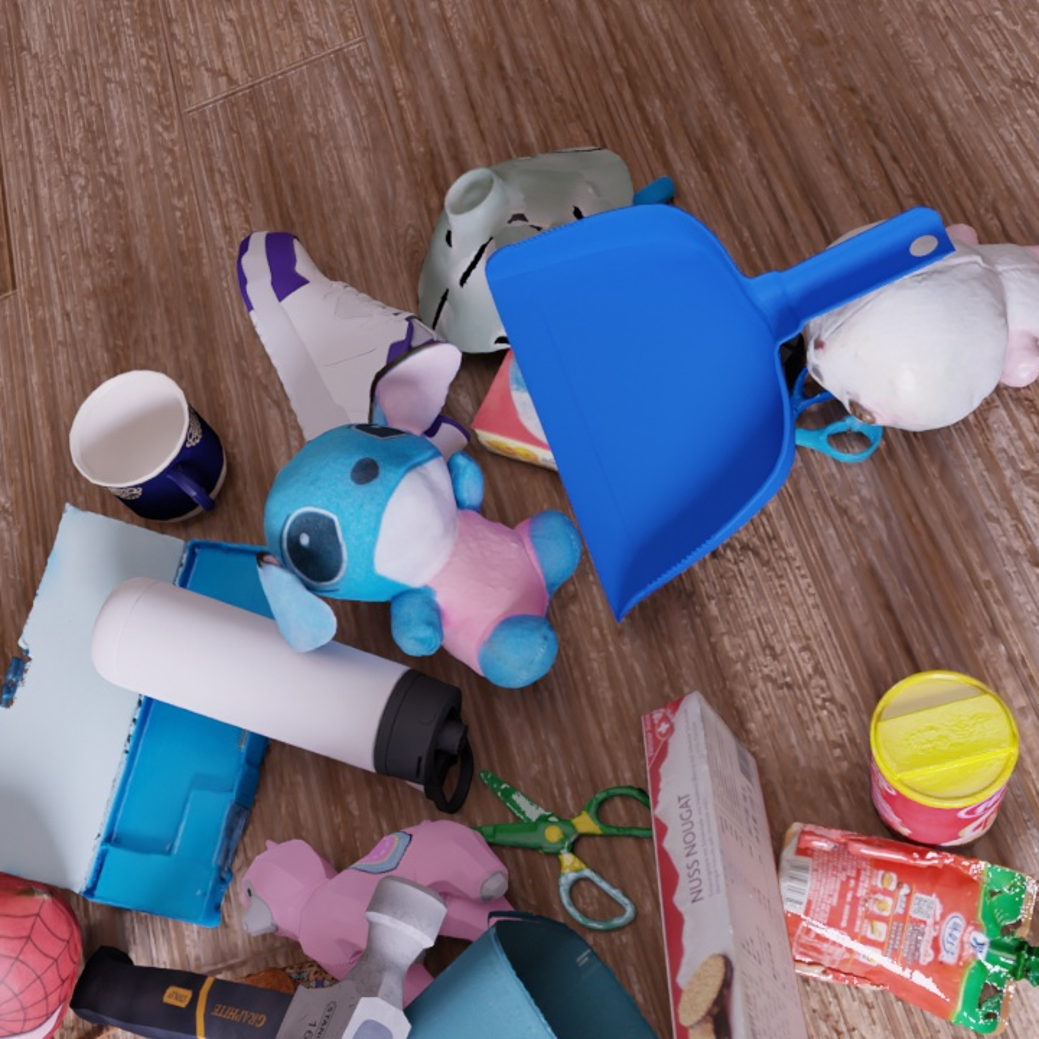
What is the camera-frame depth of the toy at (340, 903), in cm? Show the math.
Opposite edges: (242, 919), (508, 882)
Real size across the line of sight ~ 15.4 cm
Size in the image = sqrt((508 - 242)**2 + (919 - 882)**2) = 269 px
Focal length ~ 1320 px
Depth = focal length * real size / size in the image = 1320 * 15.4 / 269 = 75.6 cm
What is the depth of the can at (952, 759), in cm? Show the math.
Opposite edges: (945, 670), (945, 848)
Real size across the line of sight ~ 9.1 cm
Size in the image = 848 - 670 = 178 px
Depth = focal length * real size / size in the image = 1320 * 9.1 / 178 = 67.5 cm
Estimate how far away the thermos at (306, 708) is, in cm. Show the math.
Opposite edges: (96, 616), (472, 759)
Real size across the line of sight ~ 24.3 cm
Size in the image = sqrt((472 - 96)**2 + (759 - 616)**2) = 402 px
Depth = focal length * real size / size in the image = 1320 * 24.3 / 402 = 79.8 cm
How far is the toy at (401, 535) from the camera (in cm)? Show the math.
Opposite edges: (427, 342), (427, 656)
Real size across the line of sight ~ 18.9 cm
Size in the image = 656 - 342 = 314 px
Depth = focal length * real size / size in the image = 1320 * 18.9 / 314 = 79.5 cm
